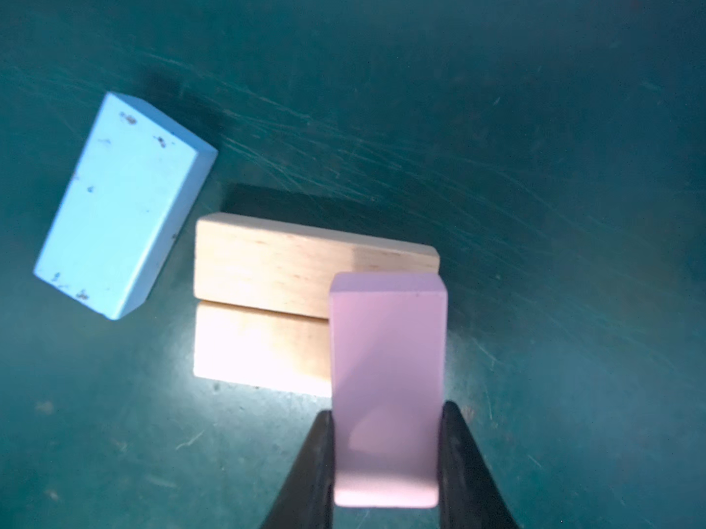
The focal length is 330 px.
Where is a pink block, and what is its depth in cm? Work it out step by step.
Position in the image: (385, 308)
Opposite edges: (386, 506), (388, 272)
Size in the image = sqrt((388 - 386)^2 + (506 - 272)^2) = 234 px
Real size: about 6.0 cm
Depth = focal length * real size / size in the image = 330 * 6.0 / 234 = 8.5 cm
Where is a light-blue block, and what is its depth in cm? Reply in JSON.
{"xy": [143, 166], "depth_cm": 9.7}
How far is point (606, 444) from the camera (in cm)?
13.0
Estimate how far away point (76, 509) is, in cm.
14.0
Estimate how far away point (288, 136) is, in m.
0.108
